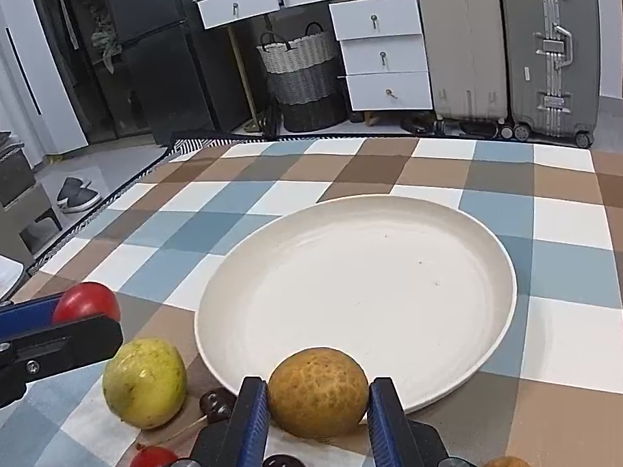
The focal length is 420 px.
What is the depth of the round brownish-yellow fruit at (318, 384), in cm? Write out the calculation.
Physical size ~ 2.6 cm
Edge pixels: (318, 348), (318, 438)
Size in pixels = 438 - 348 = 90 px
Distance from the camera = focal length * physical size / size in pixels = 420 * 2.6 / 90 = 12.1 cm
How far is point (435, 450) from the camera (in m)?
0.09
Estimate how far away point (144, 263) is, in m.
0.38
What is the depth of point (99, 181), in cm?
211.2
